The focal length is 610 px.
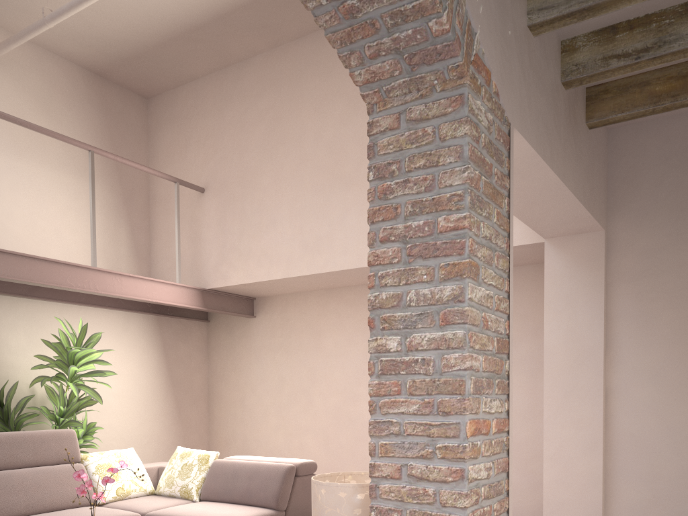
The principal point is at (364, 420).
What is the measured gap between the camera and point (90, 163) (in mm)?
4893

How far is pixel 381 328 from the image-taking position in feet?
7.28

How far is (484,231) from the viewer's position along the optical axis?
2156 millimetres

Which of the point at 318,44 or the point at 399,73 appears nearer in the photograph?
the point at 399,73

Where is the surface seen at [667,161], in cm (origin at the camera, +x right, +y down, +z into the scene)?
(188, -161, 378)

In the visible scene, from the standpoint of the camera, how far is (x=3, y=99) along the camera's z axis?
5080mm

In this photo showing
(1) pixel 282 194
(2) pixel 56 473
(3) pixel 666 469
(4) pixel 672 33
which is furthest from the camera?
(1) pixel 282 194

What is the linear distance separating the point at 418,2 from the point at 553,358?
8.79 feet

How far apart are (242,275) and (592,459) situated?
11.5 ft

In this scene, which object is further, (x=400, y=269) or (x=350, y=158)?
(x=350, y=158)

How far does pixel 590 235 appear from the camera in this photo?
13.0ft

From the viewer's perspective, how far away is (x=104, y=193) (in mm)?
5890

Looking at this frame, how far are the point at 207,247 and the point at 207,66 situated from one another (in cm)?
164

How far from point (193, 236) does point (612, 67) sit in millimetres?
4257

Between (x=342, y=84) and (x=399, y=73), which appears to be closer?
(x=399, y=73)

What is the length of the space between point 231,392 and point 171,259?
4.96ft

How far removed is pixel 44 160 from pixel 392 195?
4596 mm

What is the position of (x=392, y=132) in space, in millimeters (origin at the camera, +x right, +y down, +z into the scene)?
(100, -1028, 2173)

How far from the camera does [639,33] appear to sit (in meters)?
2.77

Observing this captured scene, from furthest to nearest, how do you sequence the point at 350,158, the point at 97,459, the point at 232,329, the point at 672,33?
the point at 232,329
the point at 350,158
the point at 97,459
the point at 672,33

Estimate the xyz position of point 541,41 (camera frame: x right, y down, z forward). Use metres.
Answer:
(0.78, -1.66, 2.68)

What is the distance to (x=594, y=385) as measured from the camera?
13.0ft

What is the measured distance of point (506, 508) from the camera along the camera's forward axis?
2.40 metres
